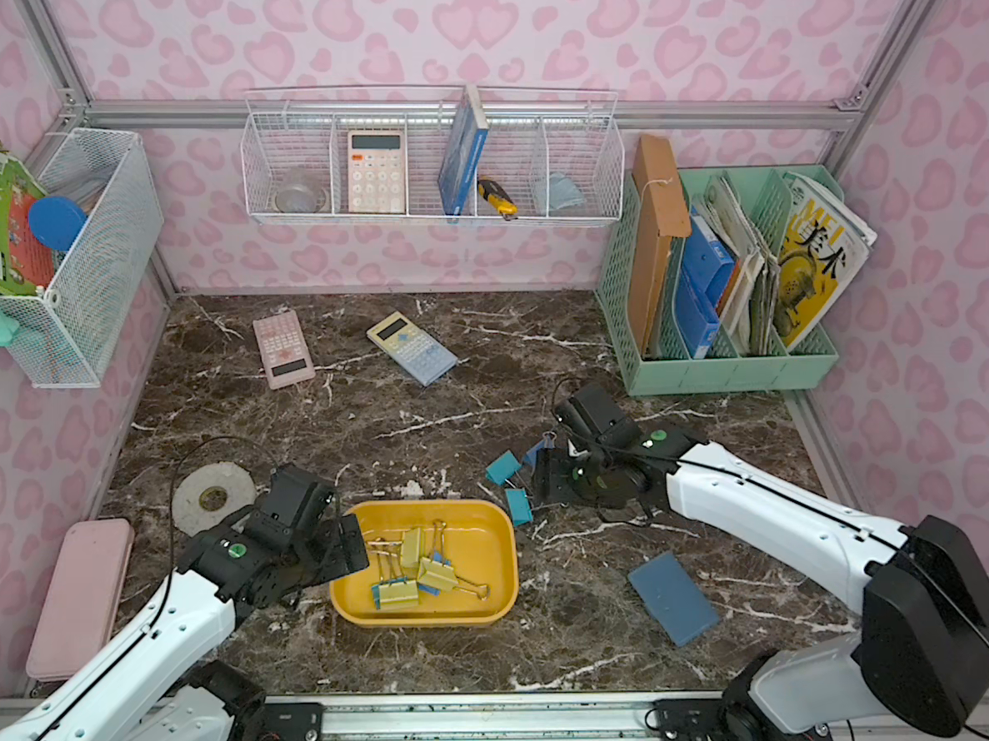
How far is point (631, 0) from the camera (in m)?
0.874
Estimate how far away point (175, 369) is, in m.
1.118
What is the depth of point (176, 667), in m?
0.502
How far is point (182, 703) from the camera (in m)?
0.619
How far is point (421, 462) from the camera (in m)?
0.989
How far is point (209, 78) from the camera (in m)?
0.949
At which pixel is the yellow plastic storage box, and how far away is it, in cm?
(424, 569), 84.3 cm
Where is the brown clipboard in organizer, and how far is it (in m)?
(660, 211), 0.856 m
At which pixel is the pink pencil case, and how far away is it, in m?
(86, 582), 0.859 m
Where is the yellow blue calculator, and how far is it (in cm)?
(397, 333), 114.7 cm
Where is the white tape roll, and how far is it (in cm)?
(206, 494), 95.4 cm
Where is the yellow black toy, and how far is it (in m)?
(499, 199), 0.950 m
